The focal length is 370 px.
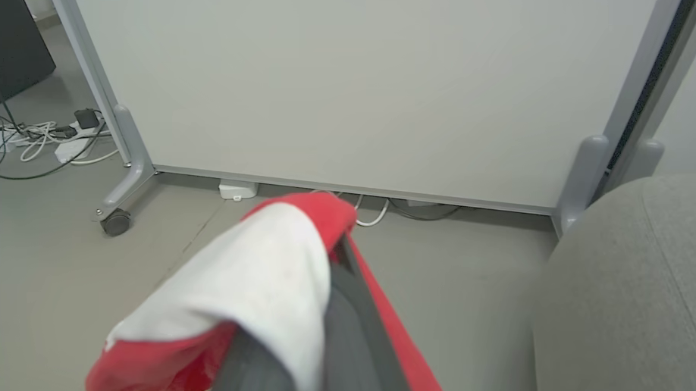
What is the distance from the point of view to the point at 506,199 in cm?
75.0

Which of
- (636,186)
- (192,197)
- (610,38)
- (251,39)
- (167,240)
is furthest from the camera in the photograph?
(192,197)

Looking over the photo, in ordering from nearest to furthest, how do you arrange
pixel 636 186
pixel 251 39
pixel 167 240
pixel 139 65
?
pixel 636 186, pixel 251 39, pixel 139 65, pixel 167 240

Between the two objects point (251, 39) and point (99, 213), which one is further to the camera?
point (99, 213)

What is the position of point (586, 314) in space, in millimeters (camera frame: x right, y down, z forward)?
(223, 111, 360)

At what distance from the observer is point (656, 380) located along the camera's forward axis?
10.14 inches

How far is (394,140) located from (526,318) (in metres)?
0.39

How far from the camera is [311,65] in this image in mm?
657

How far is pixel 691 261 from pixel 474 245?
48.4 centimetres

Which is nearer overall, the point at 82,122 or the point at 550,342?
the point at 550,342

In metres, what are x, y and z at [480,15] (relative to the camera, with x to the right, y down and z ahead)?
(0.192, -0.264, 0.557)

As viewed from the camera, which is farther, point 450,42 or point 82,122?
point 82,122

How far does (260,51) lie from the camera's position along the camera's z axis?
2.163 ft

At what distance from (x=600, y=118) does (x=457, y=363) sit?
0.45m

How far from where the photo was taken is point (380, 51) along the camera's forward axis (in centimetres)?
61.9

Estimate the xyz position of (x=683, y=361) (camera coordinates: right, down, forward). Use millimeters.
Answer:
(222, 110, 251)

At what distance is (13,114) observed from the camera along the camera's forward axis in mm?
1398

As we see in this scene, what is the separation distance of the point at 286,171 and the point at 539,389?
0.60 meters

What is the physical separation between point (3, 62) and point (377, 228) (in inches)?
72.18

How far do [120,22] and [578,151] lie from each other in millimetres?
872

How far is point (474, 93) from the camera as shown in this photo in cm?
63.1

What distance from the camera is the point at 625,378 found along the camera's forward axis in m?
0.28

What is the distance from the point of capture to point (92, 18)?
2.238ft
